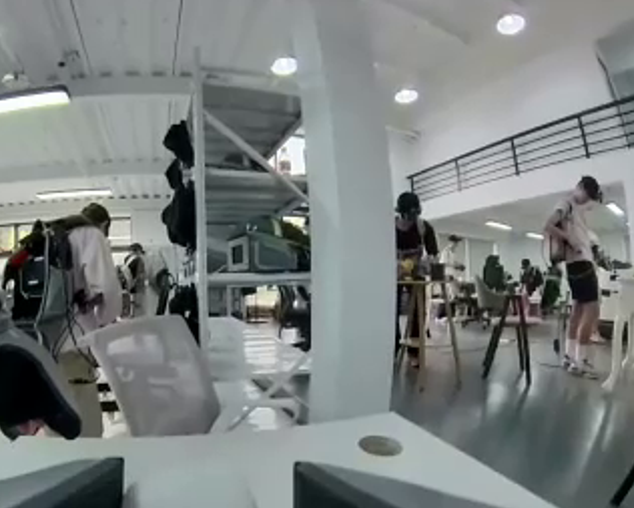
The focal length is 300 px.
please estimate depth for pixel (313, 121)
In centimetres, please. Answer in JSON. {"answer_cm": 120.8}
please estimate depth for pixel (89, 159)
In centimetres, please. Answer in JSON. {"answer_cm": 336.0}
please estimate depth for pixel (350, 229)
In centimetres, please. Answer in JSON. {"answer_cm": 109.2}
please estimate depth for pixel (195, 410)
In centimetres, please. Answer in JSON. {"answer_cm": 76.6}
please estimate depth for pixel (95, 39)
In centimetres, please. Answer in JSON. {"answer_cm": 166.2}
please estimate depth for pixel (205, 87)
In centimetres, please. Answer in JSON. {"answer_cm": 121.3}
